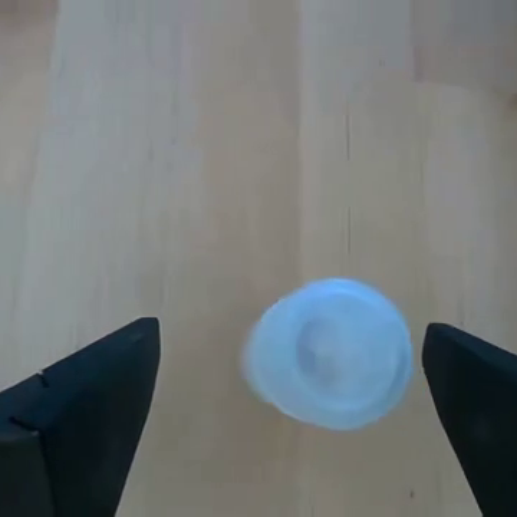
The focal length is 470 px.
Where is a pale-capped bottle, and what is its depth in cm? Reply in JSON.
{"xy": [329, 354], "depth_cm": 9.6}
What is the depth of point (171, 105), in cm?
17.1
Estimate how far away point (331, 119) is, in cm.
17.6
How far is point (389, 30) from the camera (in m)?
0.19
